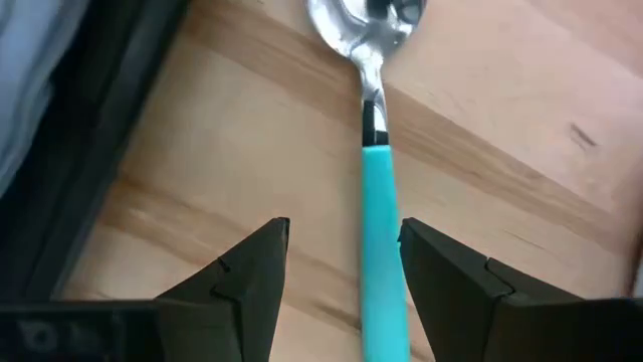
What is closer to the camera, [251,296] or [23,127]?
[251,296]

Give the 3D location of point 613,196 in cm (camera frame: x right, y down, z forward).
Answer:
(11.5, 0.6, 12.6)

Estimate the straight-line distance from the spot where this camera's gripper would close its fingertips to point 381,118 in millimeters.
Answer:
42

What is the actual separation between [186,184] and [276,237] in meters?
0.056

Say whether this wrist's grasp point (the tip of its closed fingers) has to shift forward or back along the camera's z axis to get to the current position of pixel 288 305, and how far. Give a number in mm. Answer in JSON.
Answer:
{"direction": "forward", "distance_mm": 32}

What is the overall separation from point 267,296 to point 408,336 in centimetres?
8.5

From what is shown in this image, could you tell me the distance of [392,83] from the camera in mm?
116

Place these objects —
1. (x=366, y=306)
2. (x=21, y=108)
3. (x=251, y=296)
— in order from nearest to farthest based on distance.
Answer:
(x=251, y=296) → (x=21, y=108) → (x=366, y=306)

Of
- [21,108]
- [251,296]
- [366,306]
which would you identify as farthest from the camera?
[366,306]

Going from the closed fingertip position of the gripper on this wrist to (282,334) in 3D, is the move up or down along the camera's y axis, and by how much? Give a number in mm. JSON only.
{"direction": "down", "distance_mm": 50}

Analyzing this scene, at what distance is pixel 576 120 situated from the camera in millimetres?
119

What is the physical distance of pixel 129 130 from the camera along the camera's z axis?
10.1 centimetres

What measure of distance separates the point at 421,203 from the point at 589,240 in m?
0.071

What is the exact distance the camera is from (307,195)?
0.128 meters

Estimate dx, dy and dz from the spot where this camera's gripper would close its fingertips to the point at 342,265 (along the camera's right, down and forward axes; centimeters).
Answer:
(0.0, 1.7, 2.7)

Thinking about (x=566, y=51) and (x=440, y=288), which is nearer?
(x=440, y=288)

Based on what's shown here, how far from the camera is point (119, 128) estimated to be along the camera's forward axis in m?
0.099

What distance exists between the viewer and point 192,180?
0.127 metres

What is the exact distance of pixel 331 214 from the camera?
0.426 feet

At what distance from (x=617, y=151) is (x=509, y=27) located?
0.063 metres

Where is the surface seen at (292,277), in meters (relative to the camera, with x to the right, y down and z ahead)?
(-0.010, 0.040, 0.137)

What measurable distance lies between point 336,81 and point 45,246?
0.111 m

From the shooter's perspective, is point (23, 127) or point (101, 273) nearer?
point (23, 127)

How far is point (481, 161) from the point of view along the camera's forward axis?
0.123 metres

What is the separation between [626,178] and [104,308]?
168mm

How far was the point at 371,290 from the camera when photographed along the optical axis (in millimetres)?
129

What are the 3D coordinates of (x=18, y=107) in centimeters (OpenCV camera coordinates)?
(-8.6, -2.1, 9.4)
